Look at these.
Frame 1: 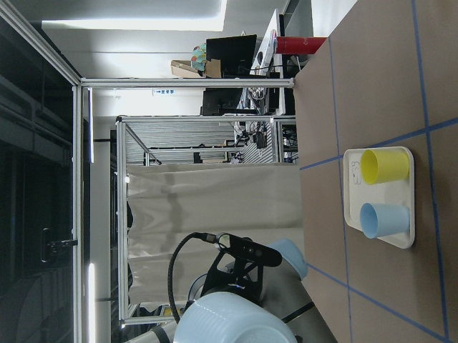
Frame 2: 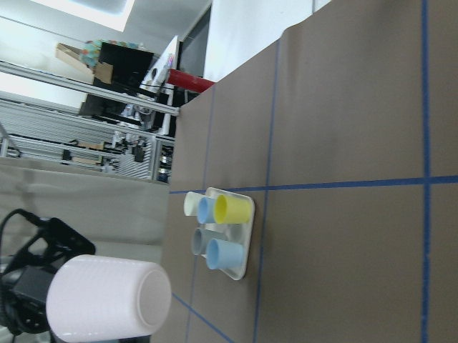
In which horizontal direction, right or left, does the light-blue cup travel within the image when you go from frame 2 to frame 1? Right.
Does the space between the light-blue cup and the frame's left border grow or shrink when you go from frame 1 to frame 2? Shrink.
